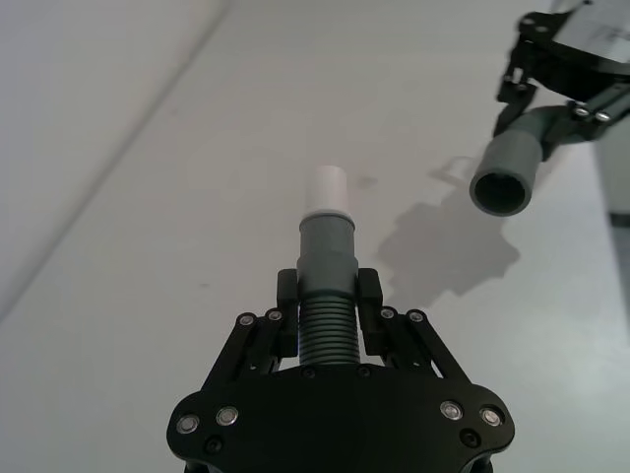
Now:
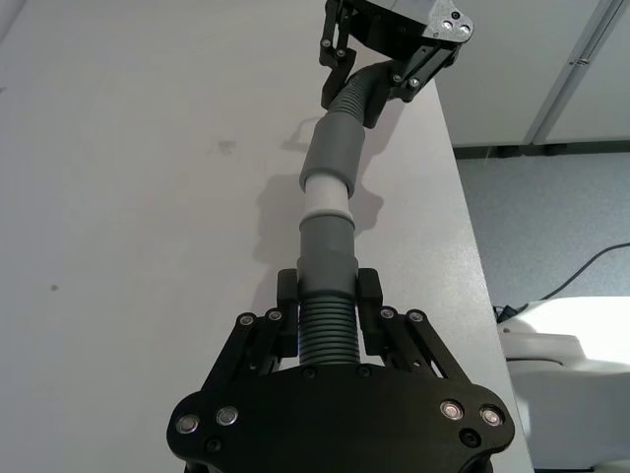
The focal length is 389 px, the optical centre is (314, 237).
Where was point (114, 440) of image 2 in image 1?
hidden
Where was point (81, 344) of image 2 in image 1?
hidden
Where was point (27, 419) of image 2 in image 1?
hidden
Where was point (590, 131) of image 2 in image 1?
out of view
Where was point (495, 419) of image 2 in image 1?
on the gripper
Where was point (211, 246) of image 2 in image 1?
hidden
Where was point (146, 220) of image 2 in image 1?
hidden
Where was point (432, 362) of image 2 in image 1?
on the gripper
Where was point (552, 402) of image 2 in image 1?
out of view
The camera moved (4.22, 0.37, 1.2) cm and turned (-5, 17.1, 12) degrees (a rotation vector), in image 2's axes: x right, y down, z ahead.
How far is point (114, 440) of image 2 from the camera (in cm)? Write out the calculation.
In image 1: hidden, so can't triangulate
Depth ≈ 22.4 cm
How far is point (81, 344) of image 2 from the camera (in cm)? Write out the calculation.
In image 1: hidden, so can't triangulate
Depth ≈ 25.8 cm
